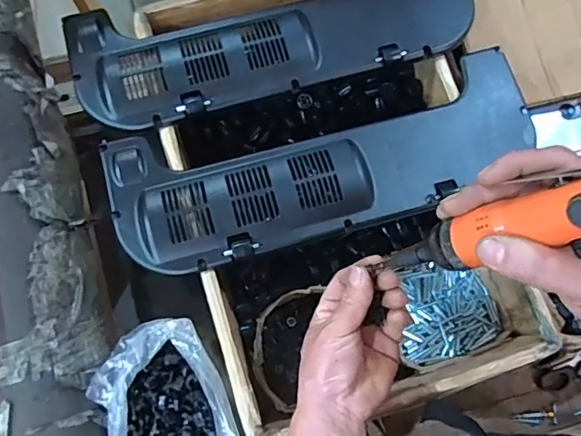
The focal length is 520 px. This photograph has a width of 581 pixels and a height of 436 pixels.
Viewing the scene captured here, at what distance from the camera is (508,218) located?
33.7 centimetres

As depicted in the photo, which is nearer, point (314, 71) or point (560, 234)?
point (560, 234)

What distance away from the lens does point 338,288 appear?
495 mm

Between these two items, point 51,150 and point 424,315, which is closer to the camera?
point 51,150

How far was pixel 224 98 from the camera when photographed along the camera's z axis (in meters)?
0.584

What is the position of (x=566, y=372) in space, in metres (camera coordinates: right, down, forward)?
(0.398, 0.223, 0.747)

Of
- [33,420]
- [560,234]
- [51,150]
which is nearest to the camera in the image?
[560,234]

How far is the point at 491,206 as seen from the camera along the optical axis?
13.75 inches

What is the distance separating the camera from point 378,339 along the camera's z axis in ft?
1.608

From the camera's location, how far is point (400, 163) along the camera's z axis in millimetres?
580

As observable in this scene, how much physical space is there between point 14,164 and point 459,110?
0.501 meters

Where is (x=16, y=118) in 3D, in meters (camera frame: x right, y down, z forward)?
(-0.309, -0.113, 0.586)

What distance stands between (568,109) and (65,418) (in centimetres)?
72.4

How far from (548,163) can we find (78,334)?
0.473 metres

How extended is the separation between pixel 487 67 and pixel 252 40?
27.7 centimetres

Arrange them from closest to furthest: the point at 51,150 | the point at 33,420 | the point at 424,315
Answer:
the point at 33,420 → the point at 51,150 → the point at 424,315

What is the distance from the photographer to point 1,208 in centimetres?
55.4

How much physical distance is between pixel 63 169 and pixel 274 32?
0.947 feet

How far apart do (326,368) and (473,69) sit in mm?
389

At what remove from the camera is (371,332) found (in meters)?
0.491

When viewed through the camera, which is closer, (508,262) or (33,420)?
(508,262)

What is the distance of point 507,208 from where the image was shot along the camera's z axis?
339 millimetres

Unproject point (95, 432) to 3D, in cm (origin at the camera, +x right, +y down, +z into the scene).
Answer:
(-20.0, 22.0, 53.1)
